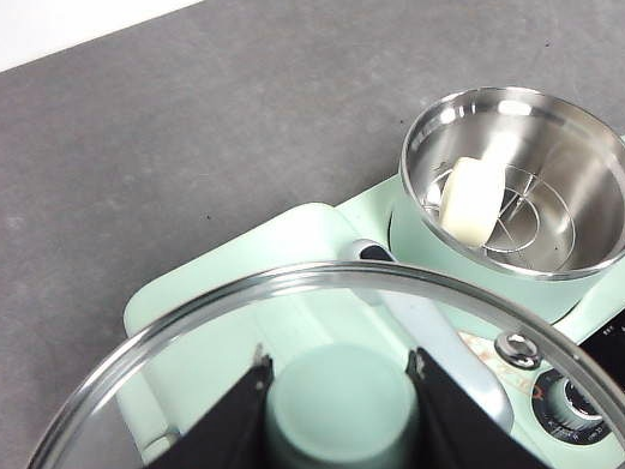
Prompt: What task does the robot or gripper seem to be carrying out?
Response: Handling a lid to cover or uncover a pot

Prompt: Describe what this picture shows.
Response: A gripper holds a clear lid by its mint-green knob over a mint-green cooking appliance on a grey surface, next to an open metal-lined pot with a pale piece of food on a wire rack inside.

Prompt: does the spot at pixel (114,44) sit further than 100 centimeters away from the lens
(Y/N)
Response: N.

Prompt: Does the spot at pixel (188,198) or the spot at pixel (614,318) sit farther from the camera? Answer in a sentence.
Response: The spot at pixel (188,198) is further away.

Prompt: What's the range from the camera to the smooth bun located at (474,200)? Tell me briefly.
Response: Somewhere near 35.8 centimeters.

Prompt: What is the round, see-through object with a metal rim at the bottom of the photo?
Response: It is a clear pot lid with a metal rim.

